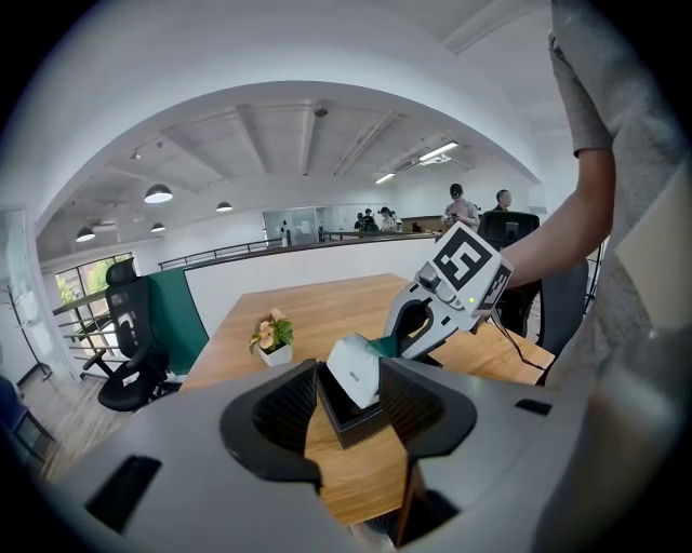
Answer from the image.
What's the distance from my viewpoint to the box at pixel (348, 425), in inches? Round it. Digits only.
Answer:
7
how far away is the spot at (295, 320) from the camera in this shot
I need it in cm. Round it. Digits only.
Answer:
62
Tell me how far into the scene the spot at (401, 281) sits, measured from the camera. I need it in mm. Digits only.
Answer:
955
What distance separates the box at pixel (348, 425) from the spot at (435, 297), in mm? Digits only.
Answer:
206
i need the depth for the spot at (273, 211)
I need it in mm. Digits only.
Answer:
5620
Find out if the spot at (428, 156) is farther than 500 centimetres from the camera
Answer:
Nope
